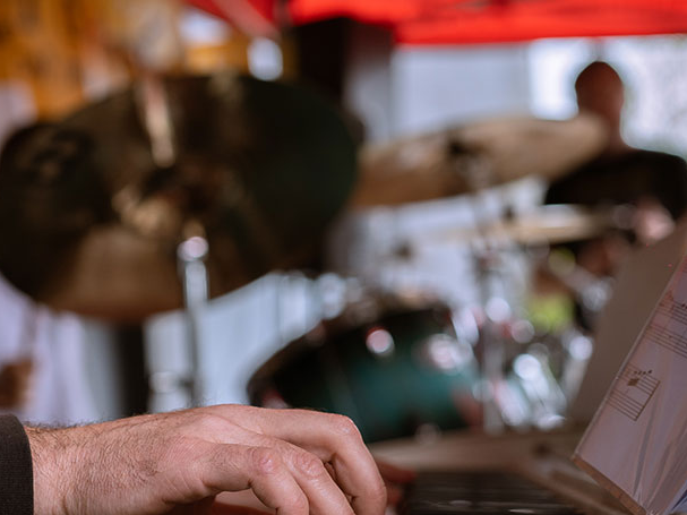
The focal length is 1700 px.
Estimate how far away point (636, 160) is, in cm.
379.5
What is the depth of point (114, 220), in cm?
259.4
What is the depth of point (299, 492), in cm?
145.6
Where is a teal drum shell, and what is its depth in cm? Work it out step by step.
Location: (378, 370)
Edge pixels: (256, 370), (478, 372)
Span in pixels = sqrt((478 - 256)**2 + (372 - 370)**2) = 222 px
Physical span ~ 38.0 cm
Distance = focal length * physical span / span in pixels = 1700 * 38.0 / 222 = 291.0 cm
